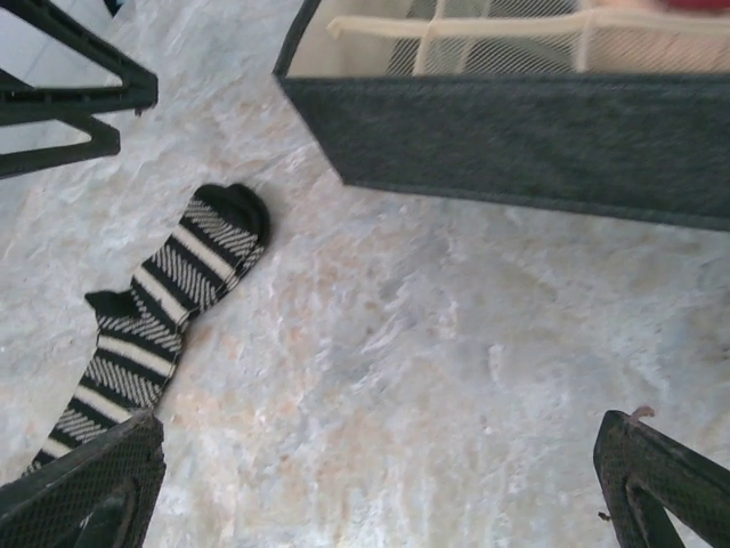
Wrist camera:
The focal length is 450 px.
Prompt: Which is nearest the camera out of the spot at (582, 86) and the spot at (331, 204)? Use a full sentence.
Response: Weighing the spot at (582, 86) against the spot at (331, 204) for camera distance, the nearer is the spot at (582, 86).

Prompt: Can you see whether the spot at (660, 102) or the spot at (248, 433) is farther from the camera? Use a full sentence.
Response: Seen from the camera, of the spot at (660, 102) and the spot at (248, 433) the further one is the spot at (248, 433).

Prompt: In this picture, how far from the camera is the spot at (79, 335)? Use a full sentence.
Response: Measured from the camera, the spot at (79, 335) is 38.6 cm away.

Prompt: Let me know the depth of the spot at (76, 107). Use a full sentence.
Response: Judging by eye, the spot at (76, 107) is 18.1 cm from the camera.

